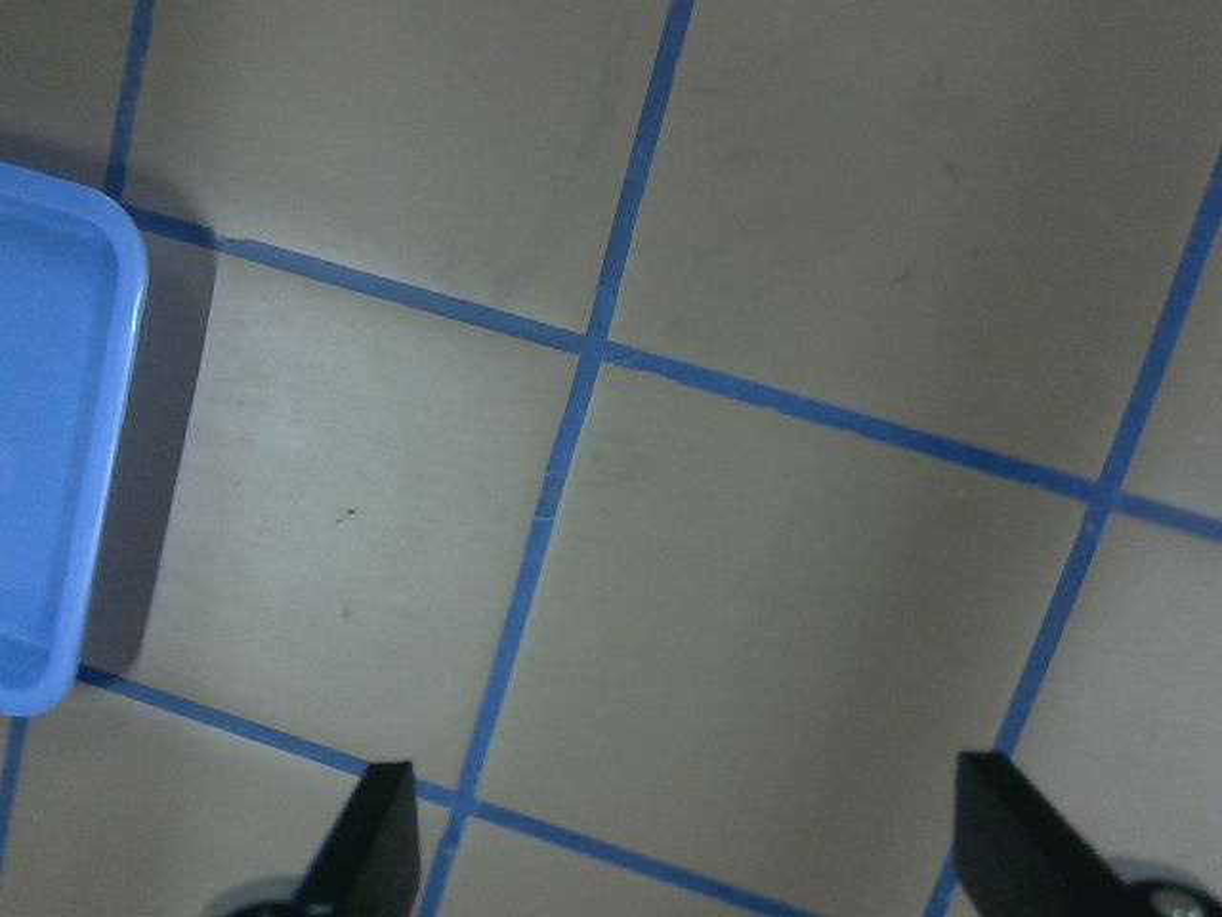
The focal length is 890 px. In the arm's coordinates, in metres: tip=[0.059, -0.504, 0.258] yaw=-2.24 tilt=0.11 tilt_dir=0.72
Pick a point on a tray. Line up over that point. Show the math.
Tray: pixel (111, 383)
Spot straight below the gripper: (703, 529)
Gap right in the picture ≈ -0.270 m
Gap up in the picture ≈ 0.074 m
Picture right, in the arm's axes = (cos(yaw), sin(yaw)) = (cos(-2.24), sin(-2.24)) = (-0.620, -0.784)
Picture up, in the arm's axes = (-sin(yaw), cos(yaw)) = (0.784, -0.620)
Move = gap right × picture right + gap up × picture up = -0.270 × (-0.620, -0.784) + 0.074 × (0.784, -0.620) = (0.225, 0.166) m
New position = tip + move = (0.059, -0.504) + (0.225, 0.166) = (0.284, -0.338) m
Distance to move = √(0.225² + 0.166²) = 0.280 m
Lined up before the move (within 0.02 m)? 0.280 ≥ 0.02, so no
